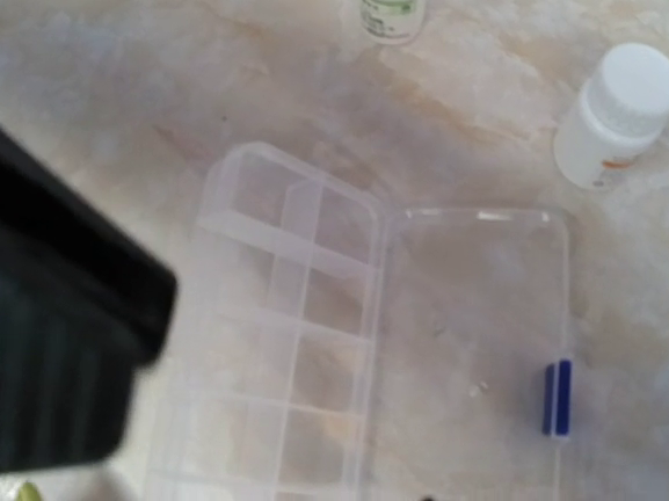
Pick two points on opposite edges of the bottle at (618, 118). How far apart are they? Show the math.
True span ≈ 3.2 cm
Edges: (580, 91), (653, 143)
Apparent span = √((653 − 580)² + (143 − 91)²) = 90 px
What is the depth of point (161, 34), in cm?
26.5
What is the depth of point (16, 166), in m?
0.064
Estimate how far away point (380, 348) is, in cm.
20.9
